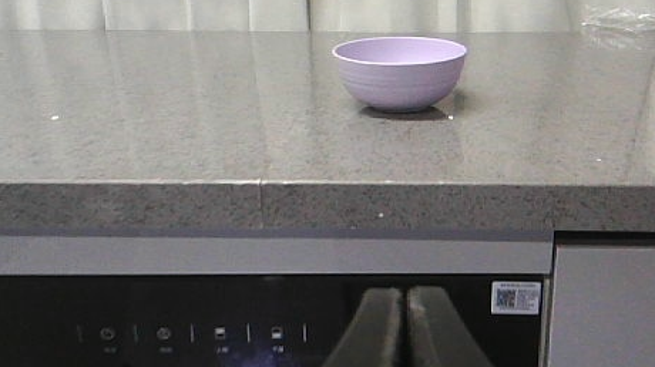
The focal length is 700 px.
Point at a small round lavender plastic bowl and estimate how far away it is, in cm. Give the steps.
Location: (393, 73)
Opposite edges: (341, 74), (459, 74)
Span in the image = 459 − 341 = 118 px
True span ≈ 11.4 cm
Depth = focal length × true span ÷ span in the image = 700 × 11.4 ÷ 118 = 67.6 cm
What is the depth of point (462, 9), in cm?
112.8
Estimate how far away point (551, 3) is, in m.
1.115
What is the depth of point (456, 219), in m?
0.536
